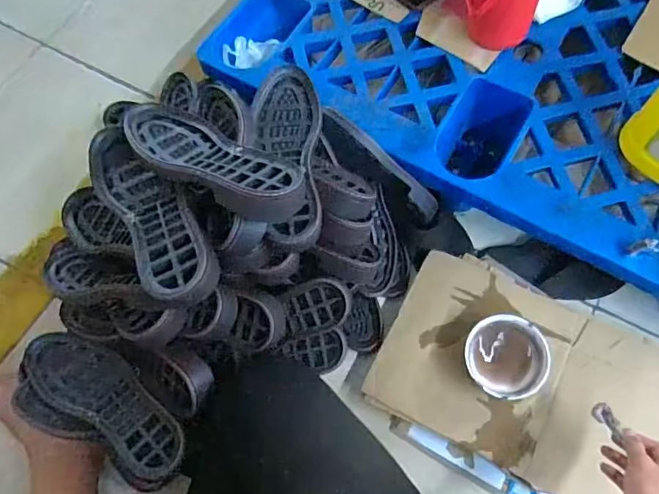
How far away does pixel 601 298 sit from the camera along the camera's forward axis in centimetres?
81.8

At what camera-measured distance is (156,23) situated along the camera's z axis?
1.160 m

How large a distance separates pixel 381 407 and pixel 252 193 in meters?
0.399

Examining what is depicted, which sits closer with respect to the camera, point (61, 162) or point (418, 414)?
point (418, 414)

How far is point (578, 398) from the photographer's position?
2.336 ft

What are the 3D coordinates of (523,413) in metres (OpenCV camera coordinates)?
(0.280, 0.240, 0.719)

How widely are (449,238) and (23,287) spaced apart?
736mm

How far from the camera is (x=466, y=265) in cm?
80.4

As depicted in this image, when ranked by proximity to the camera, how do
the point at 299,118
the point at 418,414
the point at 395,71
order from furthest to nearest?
the point at 395,71 → the point at 418,414 → the point at 299,118

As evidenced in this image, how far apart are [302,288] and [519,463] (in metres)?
0.386

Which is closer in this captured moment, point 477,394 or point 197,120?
point 197,120

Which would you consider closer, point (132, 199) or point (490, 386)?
point (132, 199)

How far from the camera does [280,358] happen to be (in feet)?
2.231

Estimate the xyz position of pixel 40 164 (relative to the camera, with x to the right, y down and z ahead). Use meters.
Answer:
(-0.558, -0.162, 1.044)

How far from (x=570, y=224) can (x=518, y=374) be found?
0.238 meters

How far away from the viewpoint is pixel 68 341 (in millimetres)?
717

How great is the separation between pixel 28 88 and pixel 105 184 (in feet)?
2.002

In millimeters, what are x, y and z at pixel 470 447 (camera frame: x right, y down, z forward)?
(201, 284, 717)

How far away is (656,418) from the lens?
697mm

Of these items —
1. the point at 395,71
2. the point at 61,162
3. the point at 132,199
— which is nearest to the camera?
the point at 132,199

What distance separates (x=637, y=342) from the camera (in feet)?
2.354

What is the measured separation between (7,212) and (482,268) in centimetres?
87.4

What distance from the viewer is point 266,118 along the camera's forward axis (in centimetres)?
65.7
